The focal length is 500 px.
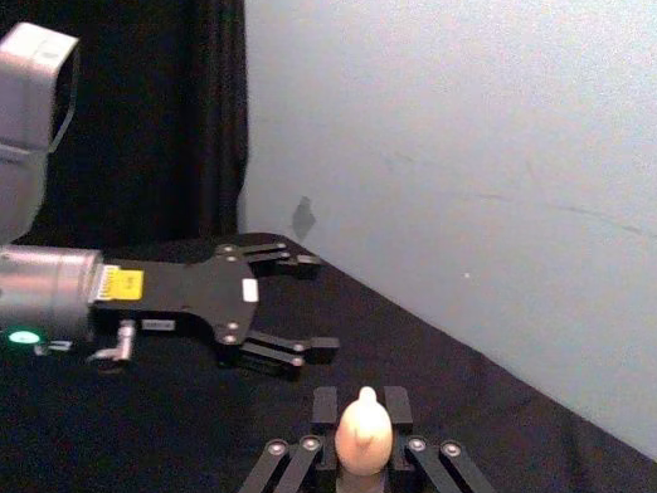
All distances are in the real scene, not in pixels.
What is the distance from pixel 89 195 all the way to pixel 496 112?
2.294ft

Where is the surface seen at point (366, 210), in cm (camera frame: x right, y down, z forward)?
(5.2, -4.8, 66.6)

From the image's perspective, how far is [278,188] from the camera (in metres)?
0.851

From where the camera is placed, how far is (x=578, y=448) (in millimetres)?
395

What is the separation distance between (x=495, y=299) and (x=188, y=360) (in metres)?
0.315

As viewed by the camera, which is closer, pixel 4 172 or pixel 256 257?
pixel 4 172

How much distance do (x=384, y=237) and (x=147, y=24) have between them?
555mm

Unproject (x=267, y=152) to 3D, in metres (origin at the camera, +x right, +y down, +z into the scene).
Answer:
(-0.106, -0.164, 0.867)

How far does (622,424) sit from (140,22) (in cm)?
87.6

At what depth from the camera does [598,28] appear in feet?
1.289

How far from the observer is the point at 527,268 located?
47.7 centimetres

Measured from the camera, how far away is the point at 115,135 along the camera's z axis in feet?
2.820

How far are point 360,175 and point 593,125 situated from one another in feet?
1.037

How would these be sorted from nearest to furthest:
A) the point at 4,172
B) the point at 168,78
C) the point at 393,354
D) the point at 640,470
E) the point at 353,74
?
1. the point at 4,172
2. the point at 640,470
3. the point at 393,354
4. the point at 353,74
5. the point at 168,78

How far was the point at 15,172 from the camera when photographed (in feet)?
0.749

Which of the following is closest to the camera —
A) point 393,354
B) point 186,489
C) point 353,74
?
point 186,489

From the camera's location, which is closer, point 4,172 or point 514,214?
point 4,172

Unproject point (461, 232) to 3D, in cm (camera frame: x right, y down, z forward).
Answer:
(14.5, -1.6, 54.0)

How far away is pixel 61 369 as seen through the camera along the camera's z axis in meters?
0.447

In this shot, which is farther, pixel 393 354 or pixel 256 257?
pixel 393 354

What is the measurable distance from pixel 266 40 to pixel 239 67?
8.3 centimetres

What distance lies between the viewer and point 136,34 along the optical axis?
82.9cm

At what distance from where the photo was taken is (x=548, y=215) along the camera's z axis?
1.485 feet
